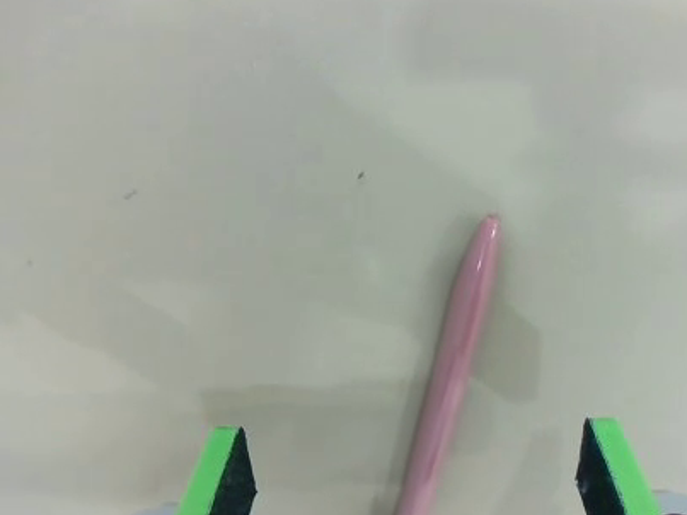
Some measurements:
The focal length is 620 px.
Work out how far the pinkish-red pen at pixel [444, 410] is from the camera's viewpoint. I need it in centimeters. Roughly is fine. Don't use digits.
sixteen centimetres
Please report the distance between the lens and the surface at [304, 87]. I need it in centimeters. Roughly is fine. Don't use digits.
fourteen centimetres
Quick one: depth of the surface at [425, 300]? I need it in centimeters. Roughly is fine. Don't use digits.
sixteen centimetres
Estimate, in the real 3D scene, the distance from the pinkish-red pen at pixel [444, 410] to the surface at [503, 509]. I need it in centimeters. Roughly is fine. Don't use digits.
five centimetres
Determine the distance from the surface at [399, 145] to the surface at [304, 87]. I need it in centimeters. Roughly is fine. Don't use digits.
three centimetres
Of the surface at [142, 336] and the surface at [288, 121], which sits deeper in the scene?
the surface at [142, 336]
Tell me if the surface at [399, 145] is nearer to the camera than 7 centimetres. Yes or no?
no
